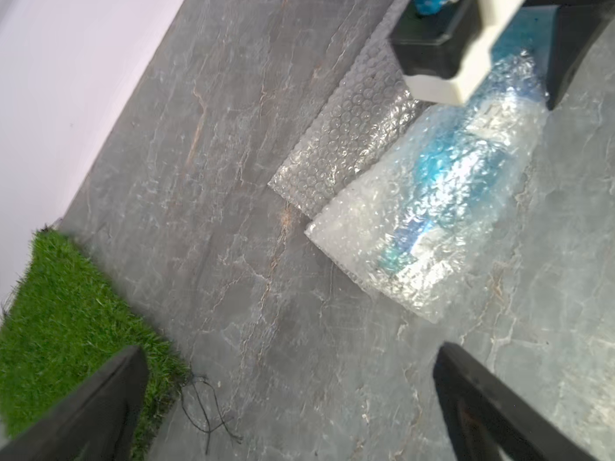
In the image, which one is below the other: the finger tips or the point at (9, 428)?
The point at (9, 428)
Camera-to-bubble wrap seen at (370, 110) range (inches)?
Approx. 11.6 inches
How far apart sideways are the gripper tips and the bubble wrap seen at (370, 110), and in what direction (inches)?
Right: 3.5 inches
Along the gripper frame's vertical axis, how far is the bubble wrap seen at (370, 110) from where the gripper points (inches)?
Up: 1.0 inches
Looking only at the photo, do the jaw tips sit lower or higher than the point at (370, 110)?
Lower
